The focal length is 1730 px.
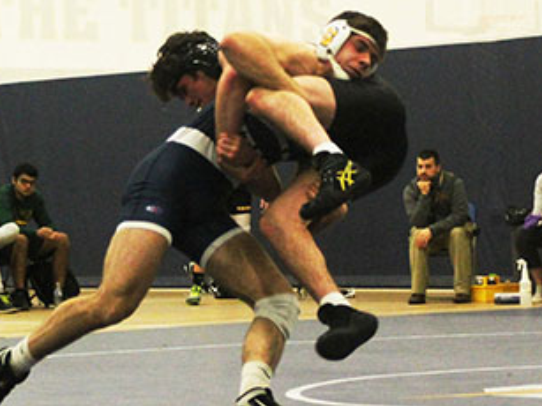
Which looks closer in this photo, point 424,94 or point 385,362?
point 385,362

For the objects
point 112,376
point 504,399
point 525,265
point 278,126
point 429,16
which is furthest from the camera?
point 429,16

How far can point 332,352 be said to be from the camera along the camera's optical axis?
462 cm

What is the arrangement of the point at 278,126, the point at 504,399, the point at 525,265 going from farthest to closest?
the point at 525,265
the point at 504,399
the point at 278,126

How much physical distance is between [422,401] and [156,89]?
1.61 m

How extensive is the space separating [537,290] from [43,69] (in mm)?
6779

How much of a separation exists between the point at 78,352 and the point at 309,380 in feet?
7.29

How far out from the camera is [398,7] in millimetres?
15331

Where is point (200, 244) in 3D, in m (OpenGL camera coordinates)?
(-0.21, -0.13, -5.27)

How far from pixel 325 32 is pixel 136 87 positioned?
1201cm

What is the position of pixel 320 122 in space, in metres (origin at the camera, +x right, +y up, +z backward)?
(0.14, 0.23, -5.01)

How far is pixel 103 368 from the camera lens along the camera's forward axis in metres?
7.87

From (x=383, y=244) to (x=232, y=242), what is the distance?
1020 cm

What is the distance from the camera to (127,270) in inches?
201

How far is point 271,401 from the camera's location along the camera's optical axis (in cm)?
513

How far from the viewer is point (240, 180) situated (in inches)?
206

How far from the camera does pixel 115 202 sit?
57.2 feet

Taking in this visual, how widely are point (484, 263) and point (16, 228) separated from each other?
393cm

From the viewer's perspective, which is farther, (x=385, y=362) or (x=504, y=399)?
(x=385, y=362)

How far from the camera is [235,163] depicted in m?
5.13

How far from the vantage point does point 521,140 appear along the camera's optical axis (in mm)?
14702

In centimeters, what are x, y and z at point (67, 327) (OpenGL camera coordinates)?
(-61, -38, -520)
